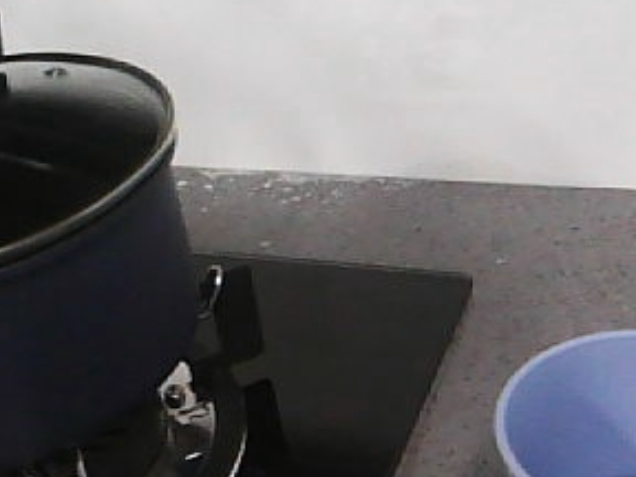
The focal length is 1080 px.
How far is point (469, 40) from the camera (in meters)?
0.581

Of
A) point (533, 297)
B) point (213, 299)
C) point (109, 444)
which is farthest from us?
point (533, 297)

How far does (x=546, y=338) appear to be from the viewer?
1.614ft

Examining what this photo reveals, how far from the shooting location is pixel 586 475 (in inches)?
12.98

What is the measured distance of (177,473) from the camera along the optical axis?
1.412 feet

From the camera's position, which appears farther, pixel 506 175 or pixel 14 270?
pixel 506 175

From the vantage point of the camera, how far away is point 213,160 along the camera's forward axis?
0.680 m

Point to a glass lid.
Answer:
(71,140)

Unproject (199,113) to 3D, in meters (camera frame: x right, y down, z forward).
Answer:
(-0.072, -0.076, 0.665)

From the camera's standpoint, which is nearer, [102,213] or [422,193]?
[102,213]

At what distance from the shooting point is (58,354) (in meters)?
0.330

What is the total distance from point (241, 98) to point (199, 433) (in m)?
0.260

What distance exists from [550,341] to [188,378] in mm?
164

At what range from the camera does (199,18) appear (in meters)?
0.629

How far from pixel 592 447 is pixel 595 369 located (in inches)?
0.97

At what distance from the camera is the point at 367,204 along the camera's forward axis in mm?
610

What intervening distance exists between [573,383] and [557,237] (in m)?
0.241

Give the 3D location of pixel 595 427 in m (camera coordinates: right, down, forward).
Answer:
(0.084, 0.057, 0.328)
